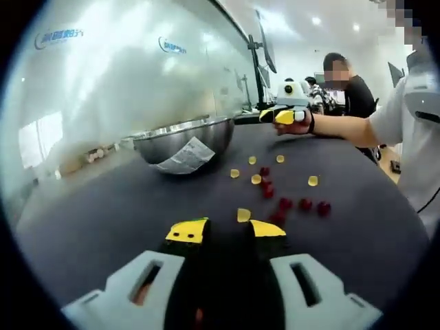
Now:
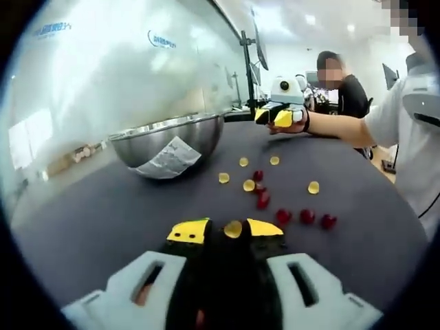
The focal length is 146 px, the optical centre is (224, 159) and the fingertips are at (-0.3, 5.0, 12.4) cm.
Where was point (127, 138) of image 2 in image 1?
[148, 139]
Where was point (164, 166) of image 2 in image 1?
[183, 162]
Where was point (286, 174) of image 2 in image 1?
[291, 171]
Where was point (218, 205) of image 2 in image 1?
[229, 196]
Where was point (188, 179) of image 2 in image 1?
[203, 175]
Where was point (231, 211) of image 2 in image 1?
[240, 200]
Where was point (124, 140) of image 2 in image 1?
[145, 140]
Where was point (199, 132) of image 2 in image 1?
[212, 133]
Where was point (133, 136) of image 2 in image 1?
[153, 137]
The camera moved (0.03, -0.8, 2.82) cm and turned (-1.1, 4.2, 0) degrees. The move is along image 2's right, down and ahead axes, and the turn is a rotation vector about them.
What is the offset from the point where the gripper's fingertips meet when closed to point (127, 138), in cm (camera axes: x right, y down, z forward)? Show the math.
Match in image 1: (148, 139)
Lens distortion: too large to triangulate
Estimated depth ≈ 14.2 cm
Right of the camera ≈ -11.3 cm
Down from the camera ≈ -2.4 cm
From the fingertips = (right, down, depth) - fingertips = (-11.3, -2.4, 14.2) - (-0.3, 5.0, 12.4) = (-11.0, -7.4, 1.8) cm
Would the fingertips close on that exact spot? no
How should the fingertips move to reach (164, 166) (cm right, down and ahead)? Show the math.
Match in image 1: (183, 162)
Lens distortion: small
Without the rotation = (183, 162) rotated by (1.1, -4.2, 0) degrees = (171, 159)
Shift in x = 171 - 164 = 7 px, too small to triangulate
Estimated depth ≈ 17.4 cm
Right of the camera ≈ -7.5 cm
Down from the camera ≈ 0.9 cm
From the fingertips = (right, down, depth) - fingertips = (-7.5, 0.9, 17.4) - (-0.3, 5.0, 12.4) = (-7.2, -4.1, 5.0) cm
Would the fingertips close on that exact spot? no
